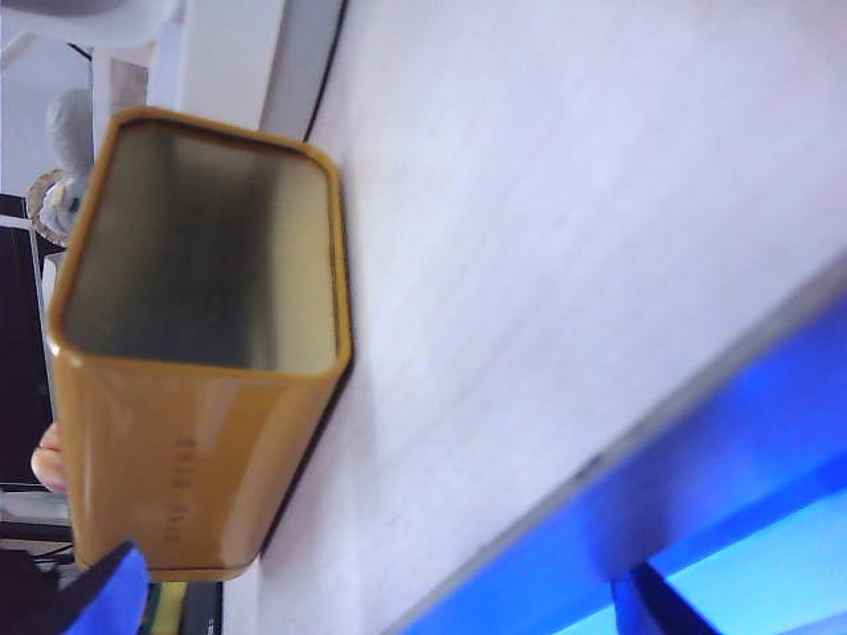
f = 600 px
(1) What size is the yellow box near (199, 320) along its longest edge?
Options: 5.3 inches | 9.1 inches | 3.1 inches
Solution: 5.3 inches
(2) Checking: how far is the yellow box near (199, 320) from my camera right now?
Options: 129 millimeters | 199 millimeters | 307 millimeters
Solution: 129 millimeters
